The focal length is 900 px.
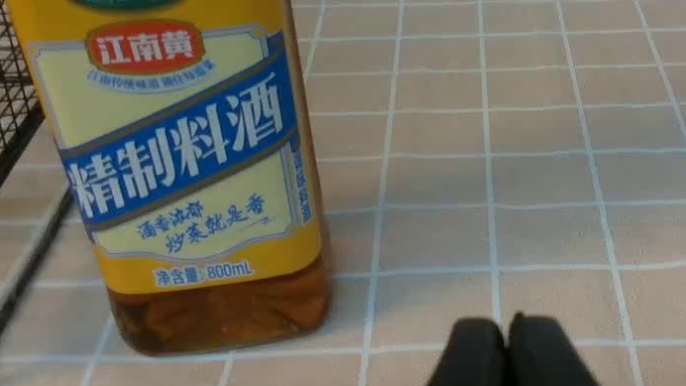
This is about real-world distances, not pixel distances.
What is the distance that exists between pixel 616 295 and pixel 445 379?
24.7cm

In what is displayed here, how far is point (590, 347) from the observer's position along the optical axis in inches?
12.29

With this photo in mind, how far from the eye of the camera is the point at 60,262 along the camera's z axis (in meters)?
0.375

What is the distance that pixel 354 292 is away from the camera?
349mm

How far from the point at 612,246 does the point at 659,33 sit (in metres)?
0.191

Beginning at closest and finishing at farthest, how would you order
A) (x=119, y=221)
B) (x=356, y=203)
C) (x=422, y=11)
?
1. (x=119, y=221)
2. (x=356, y=203)
3. (x=422, y=11)

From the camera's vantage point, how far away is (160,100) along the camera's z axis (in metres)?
0.263

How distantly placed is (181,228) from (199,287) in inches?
1.03

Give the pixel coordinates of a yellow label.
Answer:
(122, 66)

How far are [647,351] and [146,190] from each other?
176mm

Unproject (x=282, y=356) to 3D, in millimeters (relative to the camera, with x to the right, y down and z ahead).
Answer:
(-21, 57, 323)

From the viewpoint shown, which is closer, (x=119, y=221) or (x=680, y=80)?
(x=119, y=221)

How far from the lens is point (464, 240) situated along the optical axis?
0.360m

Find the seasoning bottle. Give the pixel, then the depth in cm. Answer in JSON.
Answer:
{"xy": [161, 105], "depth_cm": 26.4}

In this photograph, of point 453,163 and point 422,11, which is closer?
point 453,163

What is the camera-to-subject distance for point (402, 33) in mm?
506

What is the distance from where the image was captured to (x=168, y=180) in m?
0.280

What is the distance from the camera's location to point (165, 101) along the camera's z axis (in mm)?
263

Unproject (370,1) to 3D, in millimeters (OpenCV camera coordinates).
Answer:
(16, -116, 541)
